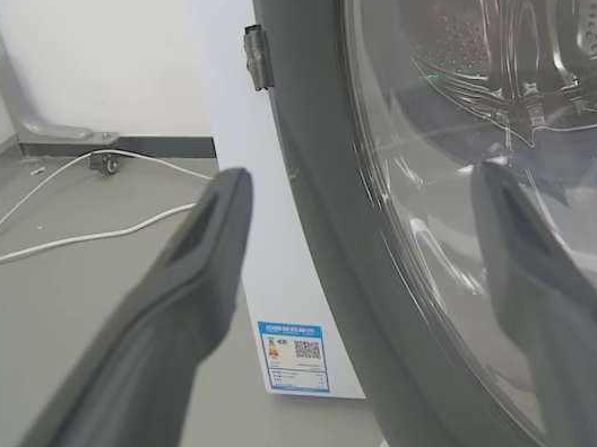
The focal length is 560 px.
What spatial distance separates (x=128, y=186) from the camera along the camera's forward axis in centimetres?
117.8

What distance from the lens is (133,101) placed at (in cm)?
117.8

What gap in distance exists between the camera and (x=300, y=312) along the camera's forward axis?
588 mm

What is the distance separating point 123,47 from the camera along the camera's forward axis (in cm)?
110.0

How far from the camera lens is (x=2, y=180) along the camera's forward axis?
48.97 inches

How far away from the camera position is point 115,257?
0.99 metres

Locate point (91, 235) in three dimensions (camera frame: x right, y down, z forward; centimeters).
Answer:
(-36.3, 1.7, 105.5)

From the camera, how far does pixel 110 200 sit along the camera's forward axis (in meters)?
1.14

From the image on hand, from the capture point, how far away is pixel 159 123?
3.946ft

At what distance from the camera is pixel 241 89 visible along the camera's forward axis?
17.35 inches

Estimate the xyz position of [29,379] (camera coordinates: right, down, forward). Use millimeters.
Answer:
(-343, 199, 804)

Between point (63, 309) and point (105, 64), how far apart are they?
0.50 metres

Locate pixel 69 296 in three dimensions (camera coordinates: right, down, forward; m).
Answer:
(-0.347, 0.107, 0.931)
